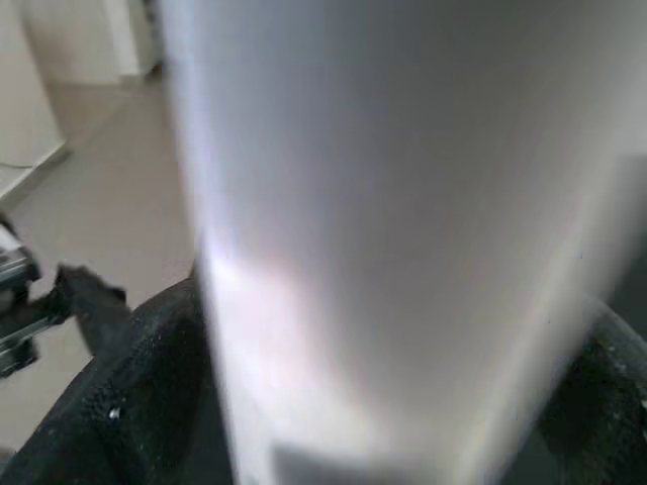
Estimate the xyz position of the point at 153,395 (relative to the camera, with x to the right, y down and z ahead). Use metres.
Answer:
(-0.028, 0.025, 0.066)

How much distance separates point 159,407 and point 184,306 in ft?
0.06

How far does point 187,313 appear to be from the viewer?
0.06 meters

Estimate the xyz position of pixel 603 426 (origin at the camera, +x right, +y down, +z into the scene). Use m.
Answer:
(0.042, 0.028, 0.062)

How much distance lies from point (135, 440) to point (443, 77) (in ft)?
0.22

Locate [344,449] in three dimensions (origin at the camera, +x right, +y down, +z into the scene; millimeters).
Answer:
(3, 32, 64)

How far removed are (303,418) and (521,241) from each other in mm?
42

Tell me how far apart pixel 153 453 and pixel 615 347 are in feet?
0.24

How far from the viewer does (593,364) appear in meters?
0.06

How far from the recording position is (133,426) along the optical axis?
0.06 meters

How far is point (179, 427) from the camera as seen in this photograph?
2.76 inches

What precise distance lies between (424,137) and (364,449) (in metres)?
0.05

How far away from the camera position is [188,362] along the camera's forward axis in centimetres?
7.1

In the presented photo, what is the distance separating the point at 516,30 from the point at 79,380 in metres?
0.07

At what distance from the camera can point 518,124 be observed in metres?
0.05

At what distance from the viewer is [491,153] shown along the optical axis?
54 millimetres

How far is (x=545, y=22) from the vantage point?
0.05m

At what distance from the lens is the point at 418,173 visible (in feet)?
0.19
